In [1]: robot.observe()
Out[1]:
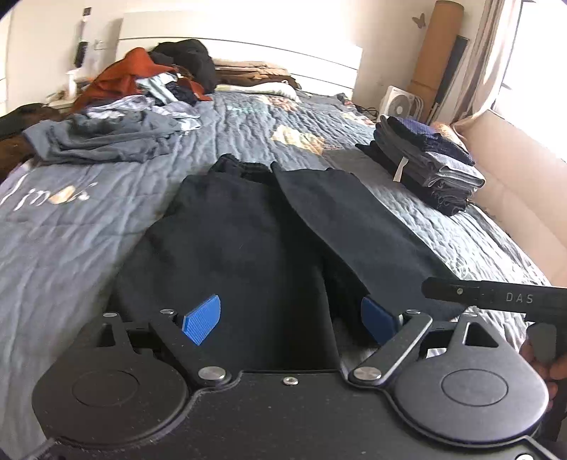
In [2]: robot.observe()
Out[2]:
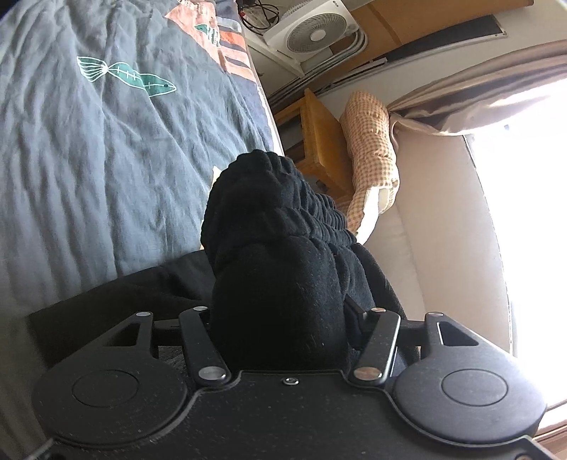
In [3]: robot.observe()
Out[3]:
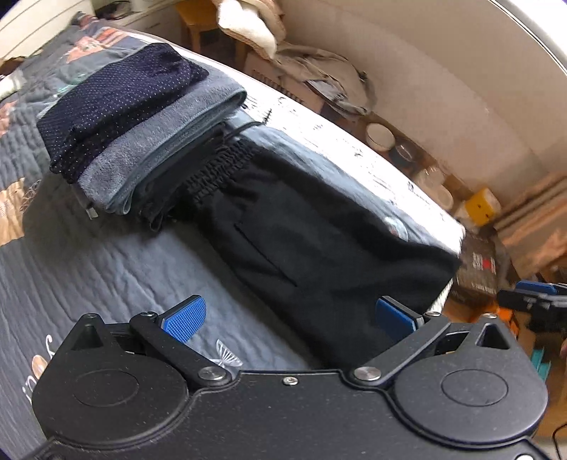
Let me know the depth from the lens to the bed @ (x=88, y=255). That's 29.8 cm.
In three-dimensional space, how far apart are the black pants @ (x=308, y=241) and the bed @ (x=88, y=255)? Just about 32.0 cm.
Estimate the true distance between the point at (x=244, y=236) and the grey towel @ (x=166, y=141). Around 18.0 cm.
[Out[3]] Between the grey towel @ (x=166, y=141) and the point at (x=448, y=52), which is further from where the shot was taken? The point at (x=448, y=52) lies farther out.
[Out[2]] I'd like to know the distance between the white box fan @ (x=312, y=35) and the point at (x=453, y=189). roughly 78.3 cm
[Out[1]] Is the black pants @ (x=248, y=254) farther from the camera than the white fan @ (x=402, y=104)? no
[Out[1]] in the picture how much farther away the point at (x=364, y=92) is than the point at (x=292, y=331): Something like 152.8 cm.
